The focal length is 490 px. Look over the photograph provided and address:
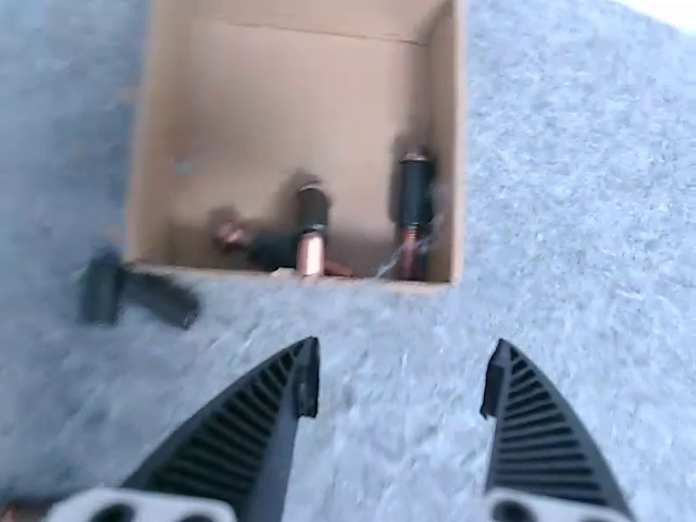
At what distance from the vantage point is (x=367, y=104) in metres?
0.287

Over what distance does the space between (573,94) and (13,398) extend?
14.08 inches

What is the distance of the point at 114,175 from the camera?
0.271 metres

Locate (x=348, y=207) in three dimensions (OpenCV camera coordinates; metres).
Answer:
(-0.007, -0.031, 0.279)

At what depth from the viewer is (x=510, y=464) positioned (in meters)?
0.089

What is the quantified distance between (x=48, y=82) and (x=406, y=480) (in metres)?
0.295

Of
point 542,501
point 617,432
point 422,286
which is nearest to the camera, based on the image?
point 542,501

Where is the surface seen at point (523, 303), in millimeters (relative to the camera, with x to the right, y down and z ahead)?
(93, 24, 282)

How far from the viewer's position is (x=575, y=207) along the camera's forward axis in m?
0.292

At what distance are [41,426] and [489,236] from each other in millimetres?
261

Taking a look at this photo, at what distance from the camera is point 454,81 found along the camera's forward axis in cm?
24.4

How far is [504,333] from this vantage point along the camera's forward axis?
27.8 cm

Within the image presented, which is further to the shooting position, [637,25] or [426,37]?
[637,25]

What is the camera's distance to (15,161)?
0.267 metres

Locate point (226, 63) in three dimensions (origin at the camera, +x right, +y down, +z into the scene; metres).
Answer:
(-0.077, -0.113, 0.282)

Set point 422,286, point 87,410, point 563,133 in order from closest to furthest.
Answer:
point 422,286 → point 87,410 → point 563,133

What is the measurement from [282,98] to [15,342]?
0.633ft

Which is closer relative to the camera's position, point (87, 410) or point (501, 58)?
point (87, 410)

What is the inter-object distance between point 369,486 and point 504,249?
0.495 feet

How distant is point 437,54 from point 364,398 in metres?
0.196

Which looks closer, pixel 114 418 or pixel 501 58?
pixel 114 418

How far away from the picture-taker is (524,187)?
0.291 meters

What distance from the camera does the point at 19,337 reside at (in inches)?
10.08
